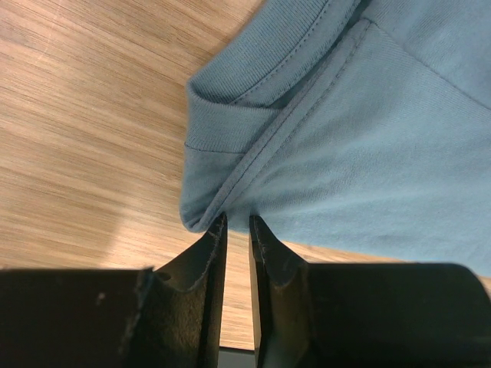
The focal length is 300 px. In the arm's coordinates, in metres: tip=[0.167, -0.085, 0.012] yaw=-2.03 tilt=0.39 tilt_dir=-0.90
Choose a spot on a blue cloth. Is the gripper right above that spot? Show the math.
Blue cloth: pixel (340, 119)
Going straight down, the gripper lands at: (238, 220)
Offset right in the image ≈ 0.043 m
Offset up in the image ≈ 0.051 m
Image right, in the arm's axes = (cos(yaw), sin(yaw)) = (cos(-2.03), sin(-2.03)) = (-0.443, -0.896)
Image up, in the arm's axes = (-sin(yaw), cos(yaw)) = (0.896, -0.443)
Move = offset right × image right + offset up × image up = 0.043 × (-0.443, -0.896) + 0.051 × (0.896, -0.443) = (0.027, -0.061) m
New position = tip + move = (0.167, -0.085) + (0.027, -0.061) = (0.194, -0.146) m
Length of the move = √(0.027² + (-0.061)²) = 0.067 m
Lined up (within 0.02 m)? 0.067 ≥ 0.02, so no
